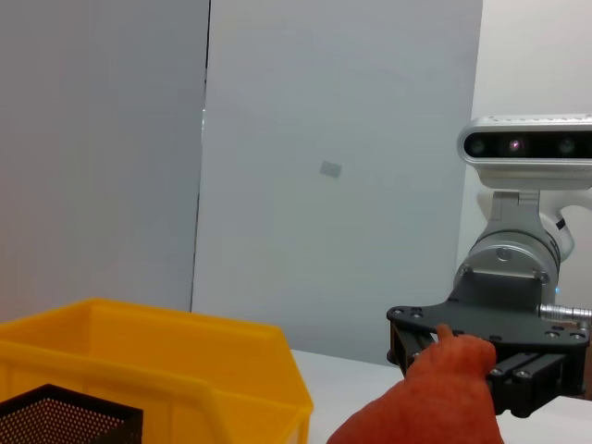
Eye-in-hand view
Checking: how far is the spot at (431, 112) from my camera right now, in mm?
843 mm

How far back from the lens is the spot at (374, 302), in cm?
86.7 cm

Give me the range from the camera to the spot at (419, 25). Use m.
0.834 m

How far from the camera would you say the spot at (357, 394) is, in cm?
66.0 cm

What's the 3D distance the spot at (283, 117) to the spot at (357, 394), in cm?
41.5 cm

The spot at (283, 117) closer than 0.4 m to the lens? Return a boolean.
False

